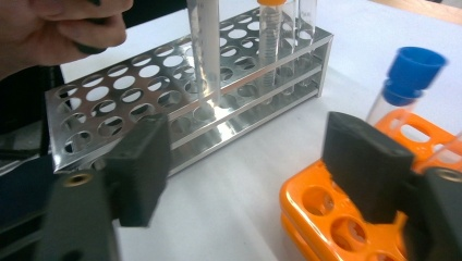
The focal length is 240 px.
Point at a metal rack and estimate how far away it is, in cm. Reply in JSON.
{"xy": [97, 106], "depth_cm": 18.7}
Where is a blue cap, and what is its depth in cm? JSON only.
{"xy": [417, 64], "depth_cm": 8.5}
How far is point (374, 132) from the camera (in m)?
0.081
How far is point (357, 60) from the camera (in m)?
0.299
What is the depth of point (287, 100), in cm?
24.7
